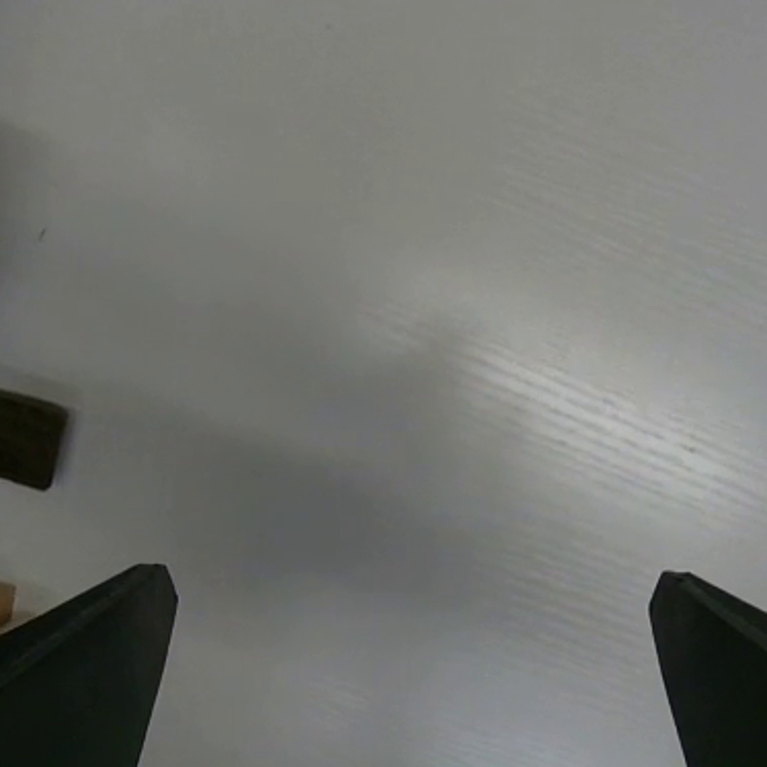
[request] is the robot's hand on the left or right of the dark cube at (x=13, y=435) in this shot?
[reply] right
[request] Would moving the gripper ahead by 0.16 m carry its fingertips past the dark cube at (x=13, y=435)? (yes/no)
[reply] yes
